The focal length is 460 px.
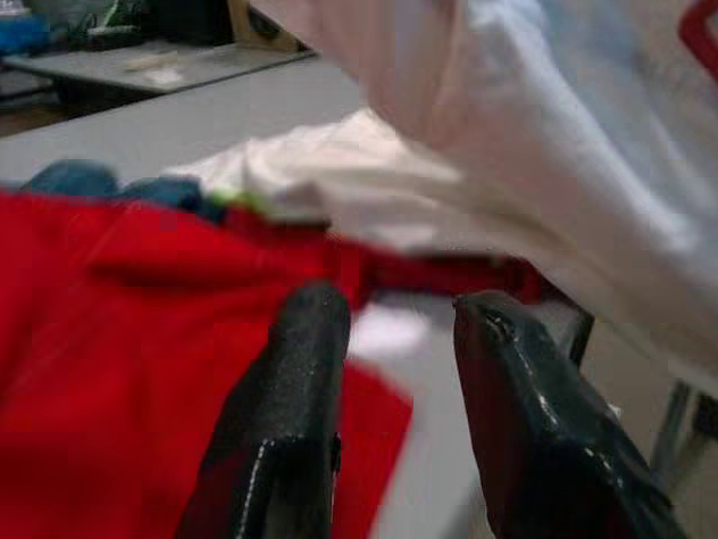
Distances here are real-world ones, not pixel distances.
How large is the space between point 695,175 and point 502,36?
0.091 metres

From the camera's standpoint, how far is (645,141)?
172 mm

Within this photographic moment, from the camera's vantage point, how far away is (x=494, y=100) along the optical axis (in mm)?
172

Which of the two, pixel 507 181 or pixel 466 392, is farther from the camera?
pixel 507 181

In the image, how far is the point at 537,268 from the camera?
23.7cm

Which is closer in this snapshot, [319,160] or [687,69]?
[687,69]

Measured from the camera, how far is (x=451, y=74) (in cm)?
17.4

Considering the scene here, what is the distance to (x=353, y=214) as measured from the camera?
0.933ft

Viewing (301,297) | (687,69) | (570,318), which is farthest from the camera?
(570,318)

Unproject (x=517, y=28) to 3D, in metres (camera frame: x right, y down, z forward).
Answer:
(0.055, -0.083, 0.158)

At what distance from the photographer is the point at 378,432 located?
201mm

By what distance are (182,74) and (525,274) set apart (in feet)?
2.820

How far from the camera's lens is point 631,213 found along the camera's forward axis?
0.584 ft

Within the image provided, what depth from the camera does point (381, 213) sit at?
277mm

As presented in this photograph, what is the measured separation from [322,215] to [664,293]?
0.194 m

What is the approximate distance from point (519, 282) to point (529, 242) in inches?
1.33

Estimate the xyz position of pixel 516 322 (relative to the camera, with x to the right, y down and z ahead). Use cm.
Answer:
(2.6, 0.9, 7.7)

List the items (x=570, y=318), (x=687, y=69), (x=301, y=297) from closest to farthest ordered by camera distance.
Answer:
1. (x=301, y=297)
2. (x=687, y=69)
3. (x=570, y=318)

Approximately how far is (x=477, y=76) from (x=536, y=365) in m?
0.134

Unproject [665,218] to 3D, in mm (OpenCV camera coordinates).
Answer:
(120, -20, 178)

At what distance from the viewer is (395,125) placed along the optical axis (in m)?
0.204

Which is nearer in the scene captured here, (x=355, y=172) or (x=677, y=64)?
(x=677, y=64)

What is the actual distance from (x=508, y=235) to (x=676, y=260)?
7.8 cm
